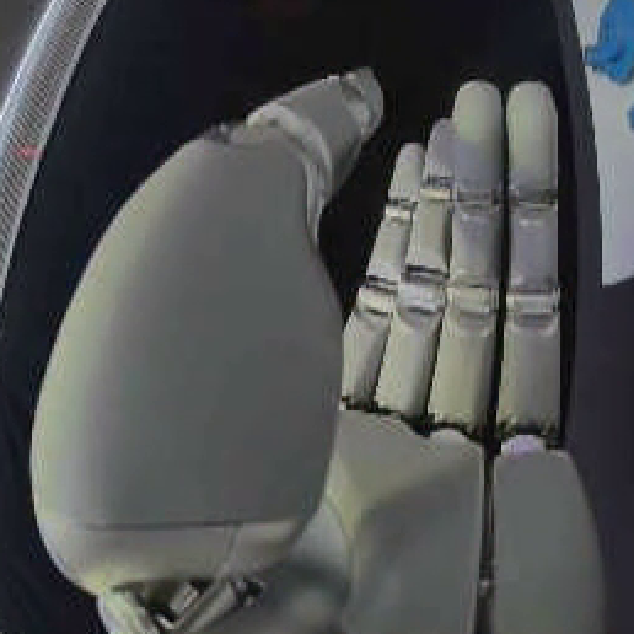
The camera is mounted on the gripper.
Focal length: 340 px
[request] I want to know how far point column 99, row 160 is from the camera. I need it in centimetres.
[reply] 78.4 cm
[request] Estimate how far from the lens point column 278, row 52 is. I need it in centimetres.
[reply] 64.9 cm
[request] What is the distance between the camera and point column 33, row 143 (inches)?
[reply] 33.9 in
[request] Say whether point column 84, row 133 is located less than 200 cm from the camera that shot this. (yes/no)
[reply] yes
